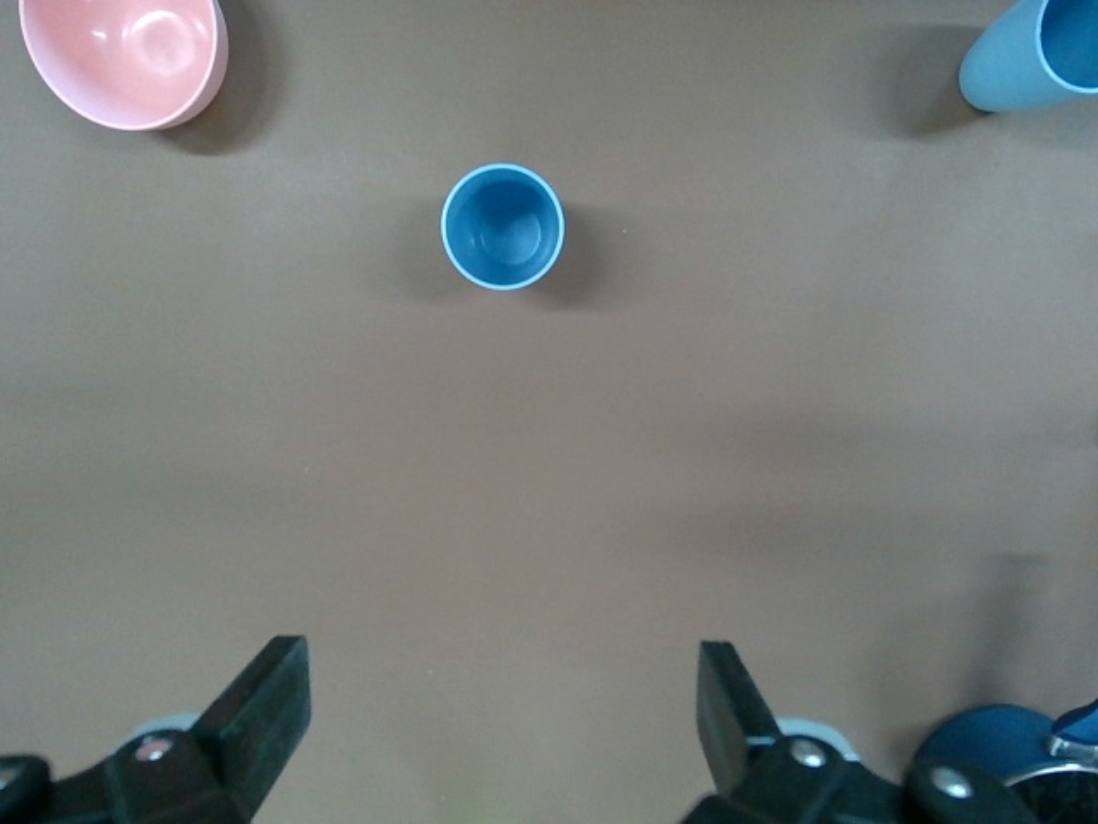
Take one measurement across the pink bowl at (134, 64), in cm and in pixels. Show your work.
Physical span ~ 12.6 cm
Opposite edges: (36, 65), (225, 65)
Span in the image = 225 - 36 = 189 px
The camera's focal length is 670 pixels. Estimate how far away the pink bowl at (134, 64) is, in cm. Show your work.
Distance from the camera = focal length * physical span / span in the image = 670 * 12.6 / 189 = 44.7 cm
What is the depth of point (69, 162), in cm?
52.6
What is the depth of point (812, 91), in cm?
49.9
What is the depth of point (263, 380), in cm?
56.2
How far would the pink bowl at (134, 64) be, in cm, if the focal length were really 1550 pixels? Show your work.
Distance from the camera = focal length * physical span / span in the image = 1550 * 12.6 / 189 = 103.3 cm
